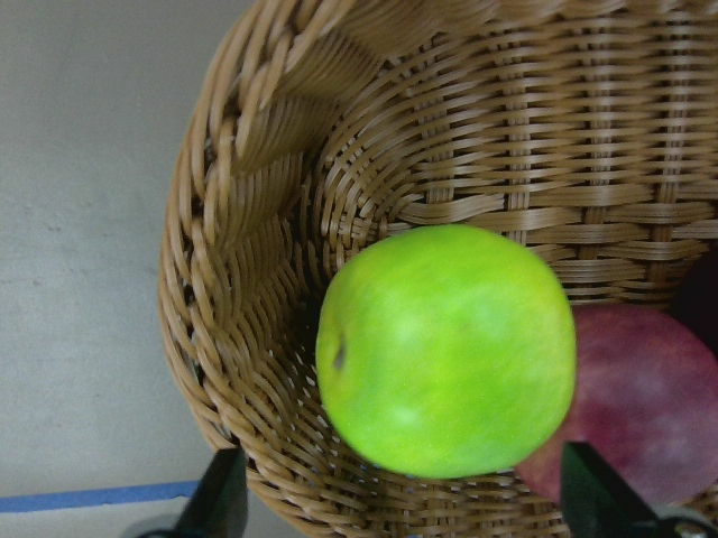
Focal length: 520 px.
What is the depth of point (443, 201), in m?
0.211
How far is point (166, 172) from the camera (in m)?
0.202
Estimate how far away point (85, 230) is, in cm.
20.7
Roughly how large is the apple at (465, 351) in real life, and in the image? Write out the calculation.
Actual size ≈ 7.8 cm
Edges: (316, 351), (574, 351)
Size in pixels = 574 - 316 = 258 px
